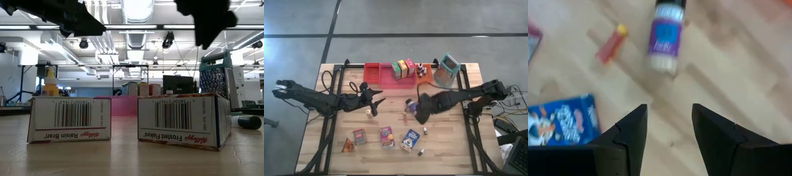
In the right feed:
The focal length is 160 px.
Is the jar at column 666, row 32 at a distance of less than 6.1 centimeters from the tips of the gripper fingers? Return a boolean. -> False
